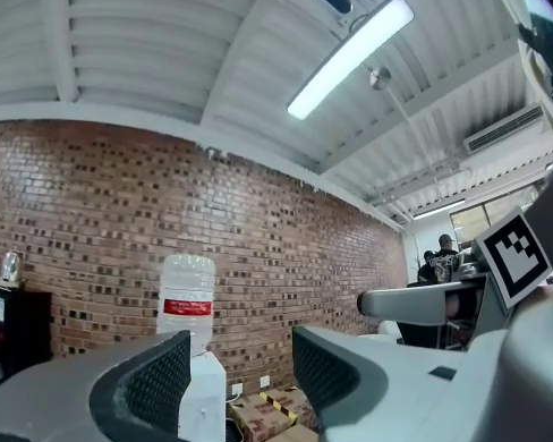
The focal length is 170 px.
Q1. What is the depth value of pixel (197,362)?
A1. Close to 0.493 meters.

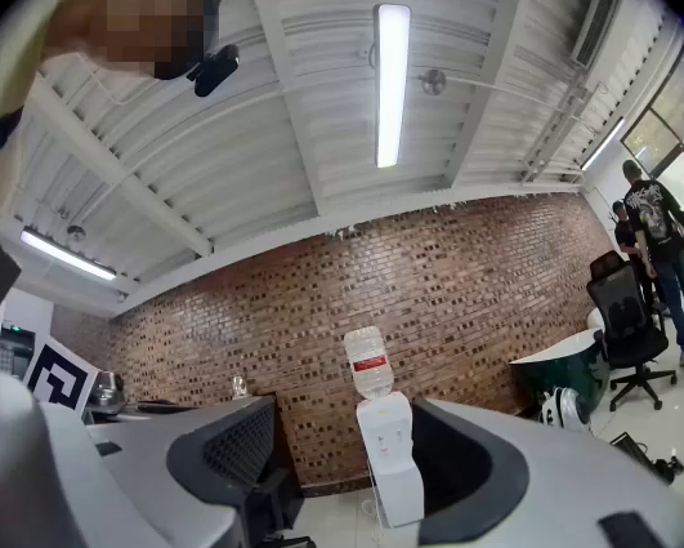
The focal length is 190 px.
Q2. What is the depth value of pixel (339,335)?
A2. Close to 1.634 meters.

